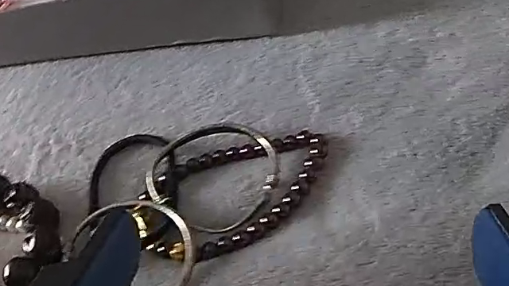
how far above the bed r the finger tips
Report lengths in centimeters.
2.4
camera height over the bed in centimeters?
13.3
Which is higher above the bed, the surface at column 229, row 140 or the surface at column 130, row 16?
surface at column 130, row 16
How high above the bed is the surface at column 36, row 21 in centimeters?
2.9
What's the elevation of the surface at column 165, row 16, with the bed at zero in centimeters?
1.9
